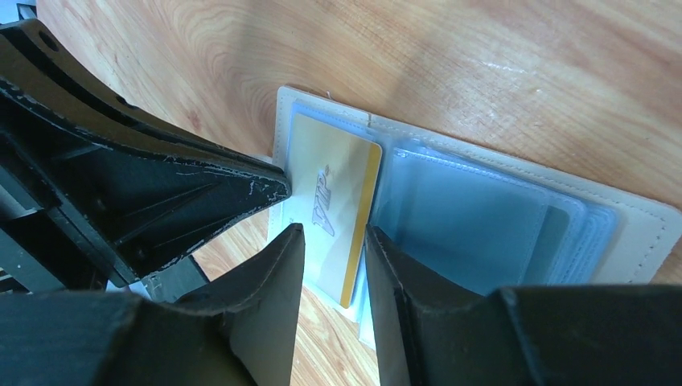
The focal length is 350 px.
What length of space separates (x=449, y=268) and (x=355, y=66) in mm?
93

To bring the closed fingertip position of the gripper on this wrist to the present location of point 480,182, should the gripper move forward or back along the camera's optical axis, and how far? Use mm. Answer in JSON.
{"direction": "back", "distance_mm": 26}

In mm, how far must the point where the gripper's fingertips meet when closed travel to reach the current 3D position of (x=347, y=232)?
21

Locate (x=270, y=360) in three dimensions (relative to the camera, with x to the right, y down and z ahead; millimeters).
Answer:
(-16, 40, 80)

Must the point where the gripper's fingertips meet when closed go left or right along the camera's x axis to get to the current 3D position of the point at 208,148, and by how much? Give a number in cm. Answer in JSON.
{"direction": "left", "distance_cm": 5.3}

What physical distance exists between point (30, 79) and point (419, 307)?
0.439 feet

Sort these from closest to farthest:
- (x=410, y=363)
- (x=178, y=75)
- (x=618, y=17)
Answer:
1. (x=410, y=363)
2. (x=618, y=17)
3. (x=178, y=75)

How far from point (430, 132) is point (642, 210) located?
0.221ft

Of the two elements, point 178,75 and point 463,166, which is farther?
point 178,75

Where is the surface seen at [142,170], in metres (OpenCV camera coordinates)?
(-0.079, -0.009, 0.139)

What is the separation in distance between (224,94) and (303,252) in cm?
12.1

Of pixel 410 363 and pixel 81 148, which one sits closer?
pixel 410 363

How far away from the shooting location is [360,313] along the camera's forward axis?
178 millimetres

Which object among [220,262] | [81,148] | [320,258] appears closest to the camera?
[81,148]

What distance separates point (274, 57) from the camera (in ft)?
0.575

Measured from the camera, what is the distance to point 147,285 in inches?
14.35

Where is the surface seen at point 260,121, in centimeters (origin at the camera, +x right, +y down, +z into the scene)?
(-4.3, -3.9, 19.4)

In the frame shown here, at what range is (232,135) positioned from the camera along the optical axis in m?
0.216

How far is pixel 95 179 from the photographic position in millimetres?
133

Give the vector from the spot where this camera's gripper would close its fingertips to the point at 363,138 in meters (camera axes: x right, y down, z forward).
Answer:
(0.017, -0.041, 0.000)

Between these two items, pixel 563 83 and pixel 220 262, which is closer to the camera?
pixel 563 83

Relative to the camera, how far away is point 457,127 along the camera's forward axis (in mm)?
125

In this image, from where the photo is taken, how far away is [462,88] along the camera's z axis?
0.395 feet

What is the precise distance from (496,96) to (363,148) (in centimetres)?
5.7

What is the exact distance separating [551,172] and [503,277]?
0.137 feet

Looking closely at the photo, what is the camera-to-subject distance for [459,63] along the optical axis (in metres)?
0.119

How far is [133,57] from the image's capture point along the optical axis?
0.912 ft
